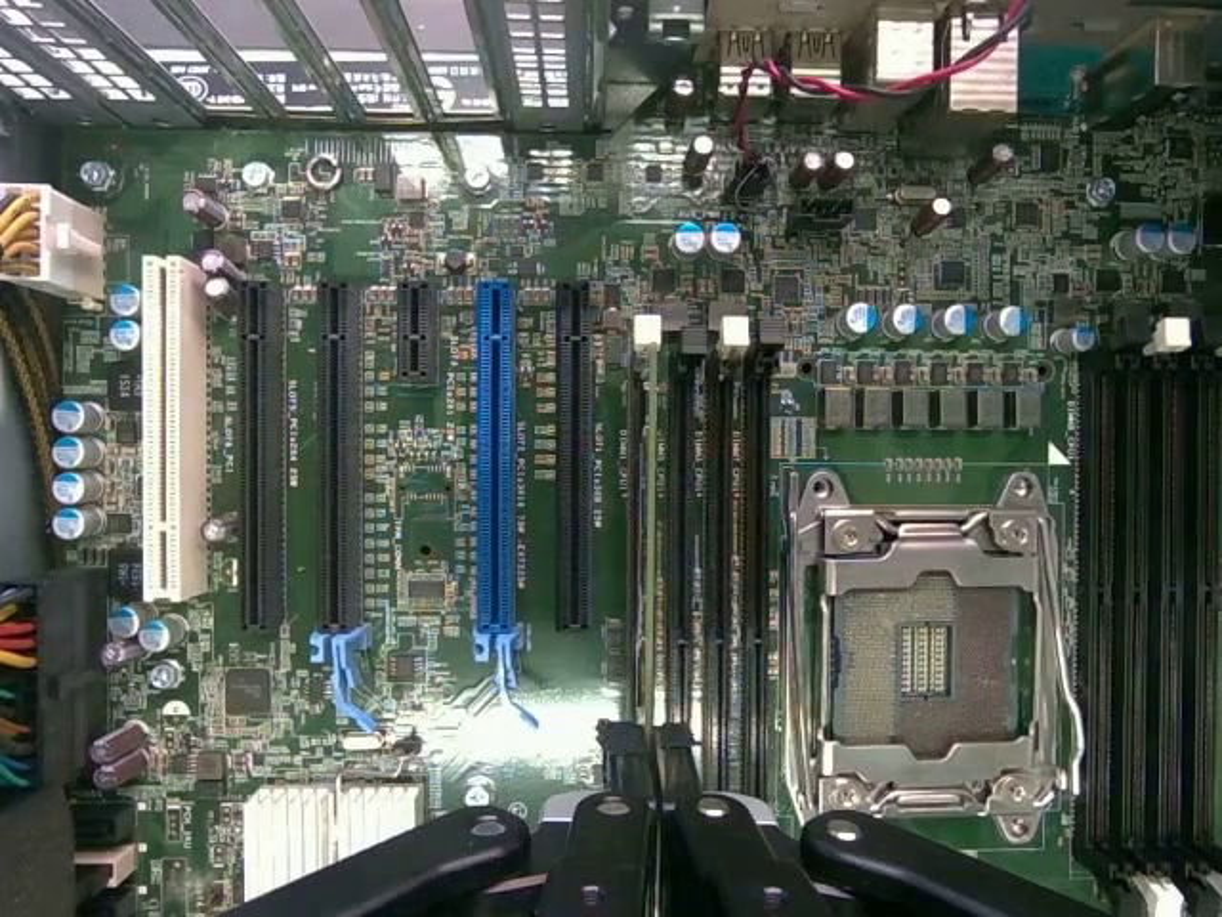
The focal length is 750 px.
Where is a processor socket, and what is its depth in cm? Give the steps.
Pixel: (927, 658)
Endpoints: (931, 812), (934, 506)
Size in the image = sqrt((934 - 931)^2 + (812 - 506)^2) = 306 px
Actual size: about 8.4 cm
Distance from the camera = focal length * actual size / size in the image = 750 * 8.4 / 306 = 20.6 cm
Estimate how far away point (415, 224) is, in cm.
20.3
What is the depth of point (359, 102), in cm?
18.9
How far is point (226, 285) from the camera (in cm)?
19.0
